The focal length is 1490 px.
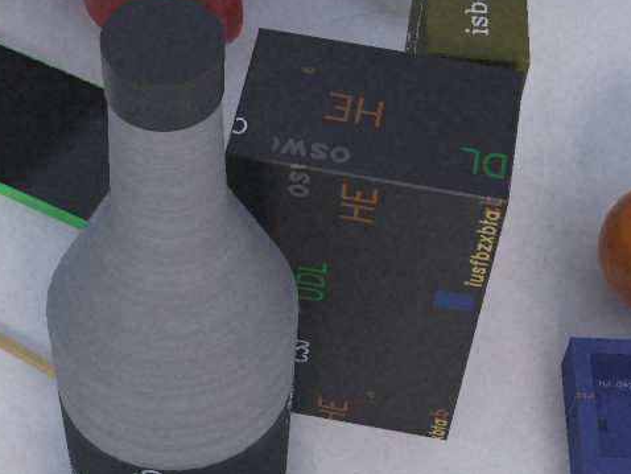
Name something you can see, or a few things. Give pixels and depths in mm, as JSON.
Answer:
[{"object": "bottle", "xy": [173, 320], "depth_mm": 412}]

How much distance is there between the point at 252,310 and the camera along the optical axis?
42.5 centimetres

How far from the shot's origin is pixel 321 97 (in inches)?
20.63

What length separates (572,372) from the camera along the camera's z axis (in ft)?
2.094

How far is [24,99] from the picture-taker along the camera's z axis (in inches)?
28.59

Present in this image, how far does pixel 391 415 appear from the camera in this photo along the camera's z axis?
62.9 centimetres

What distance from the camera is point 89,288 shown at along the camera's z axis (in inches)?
16.52

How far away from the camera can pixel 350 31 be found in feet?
2.546
